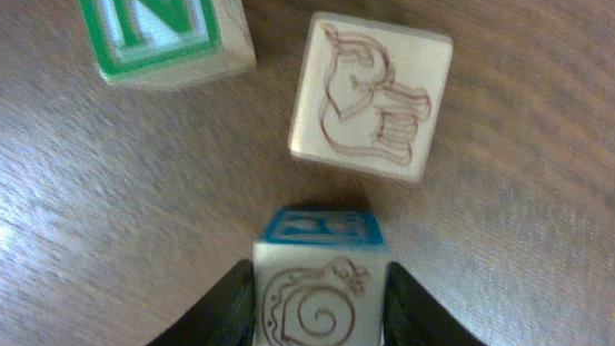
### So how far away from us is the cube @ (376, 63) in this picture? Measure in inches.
That's 3 inches.

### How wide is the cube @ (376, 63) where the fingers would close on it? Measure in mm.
The cube @ (376, 63): about 30 millimetres.

